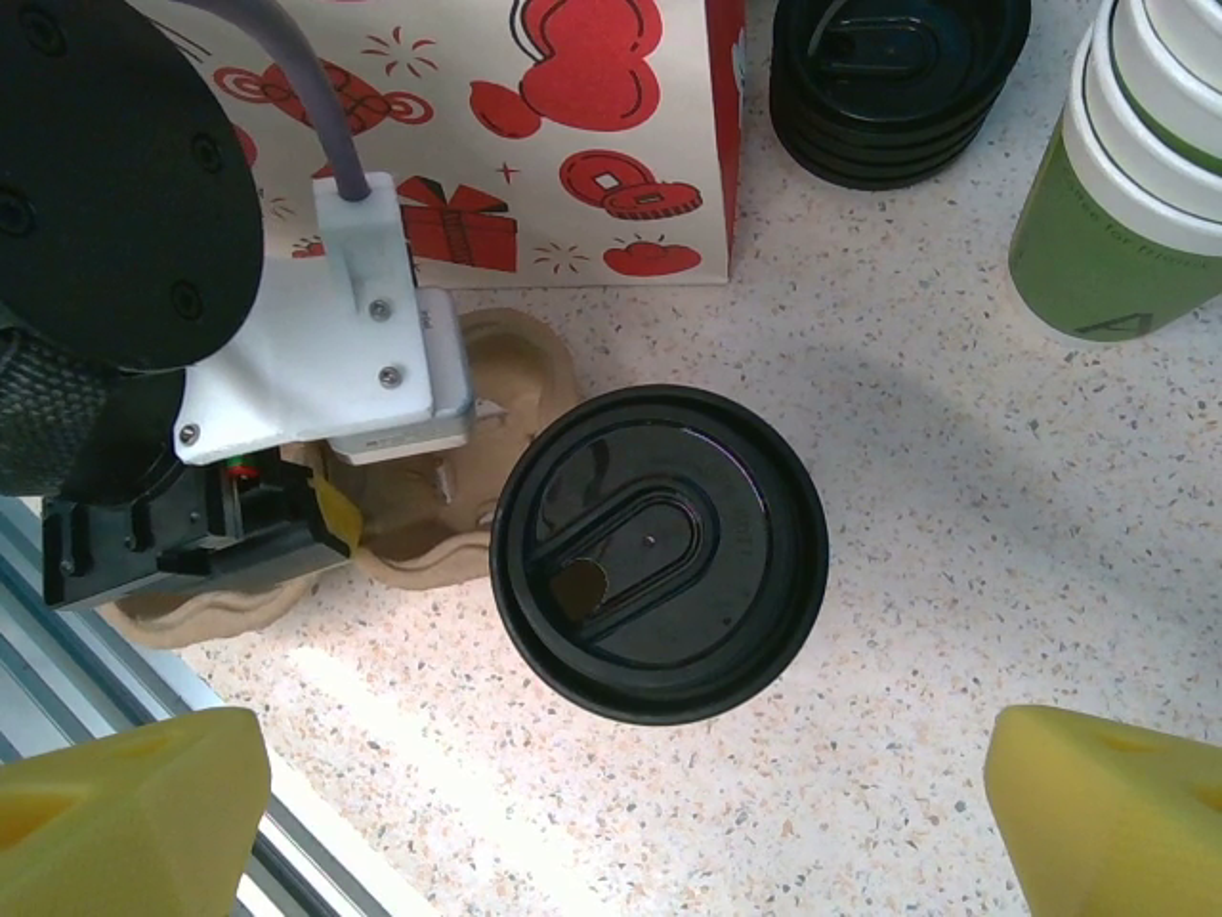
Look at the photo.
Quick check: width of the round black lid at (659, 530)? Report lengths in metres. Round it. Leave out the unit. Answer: 0.08
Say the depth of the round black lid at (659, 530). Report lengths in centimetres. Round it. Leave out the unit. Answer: 19
